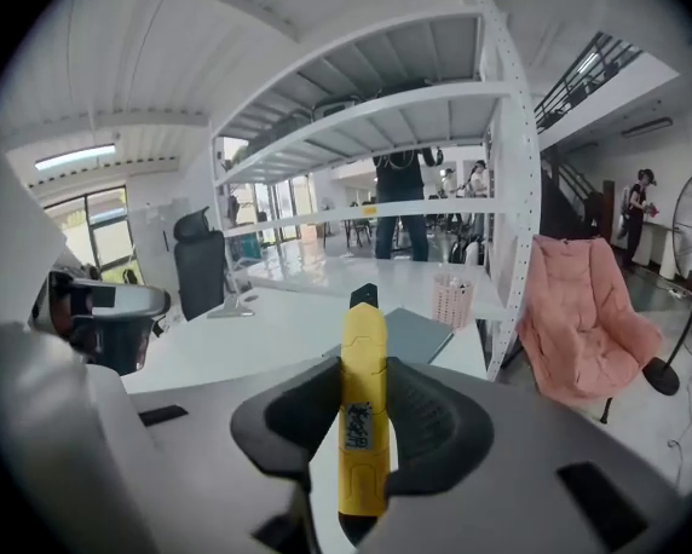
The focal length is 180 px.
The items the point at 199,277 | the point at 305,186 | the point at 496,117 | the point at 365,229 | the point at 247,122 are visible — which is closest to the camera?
the point at 496,117

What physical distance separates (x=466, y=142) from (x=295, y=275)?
1524 mm

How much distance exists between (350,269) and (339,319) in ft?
2.949

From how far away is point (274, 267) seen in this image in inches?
63.33

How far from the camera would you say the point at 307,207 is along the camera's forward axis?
6.224m

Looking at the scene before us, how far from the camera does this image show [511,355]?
93.1 centimetres

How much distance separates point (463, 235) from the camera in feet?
5.381

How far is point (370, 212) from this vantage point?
29.49 inches

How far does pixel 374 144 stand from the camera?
1058 millimetres

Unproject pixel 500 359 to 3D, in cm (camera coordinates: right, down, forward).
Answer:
(73.4, 41.5, 67.7)

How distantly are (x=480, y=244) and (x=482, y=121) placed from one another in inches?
38.14

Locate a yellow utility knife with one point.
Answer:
[362, 417]

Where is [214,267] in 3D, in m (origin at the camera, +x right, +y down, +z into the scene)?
(-0.741, -0.044, 0.930)

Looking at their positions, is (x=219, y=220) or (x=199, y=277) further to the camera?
(x=219, y=220)

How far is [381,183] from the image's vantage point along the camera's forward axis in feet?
4.439

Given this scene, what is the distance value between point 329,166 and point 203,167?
4282 mm

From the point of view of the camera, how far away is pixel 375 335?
10.8 centimetres
